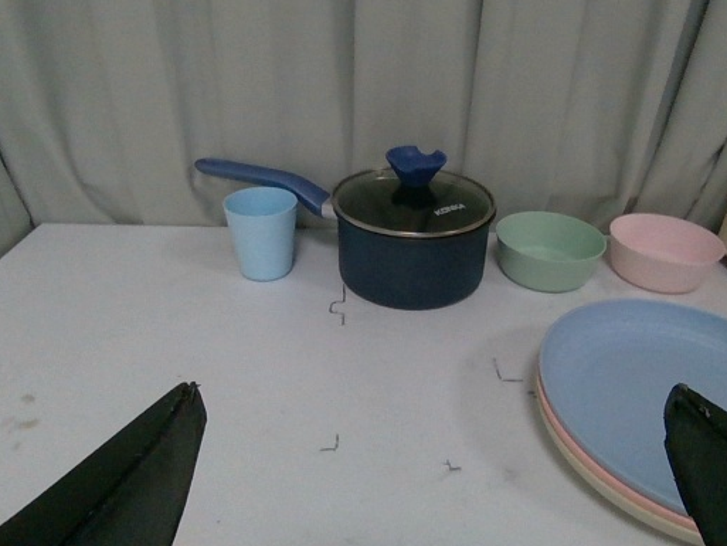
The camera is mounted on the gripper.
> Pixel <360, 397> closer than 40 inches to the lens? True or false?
True.
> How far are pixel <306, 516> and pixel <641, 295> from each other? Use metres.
My estimate is 0.431 metres.
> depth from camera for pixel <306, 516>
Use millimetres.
Roughly 376 millimetres from the viewpoint.
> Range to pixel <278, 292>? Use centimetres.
Maybe 60.1 centimetres.
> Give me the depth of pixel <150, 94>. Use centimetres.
It's roughly 59.9 centimetres from the lens.
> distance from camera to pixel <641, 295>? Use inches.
23.8 inches from the camera.
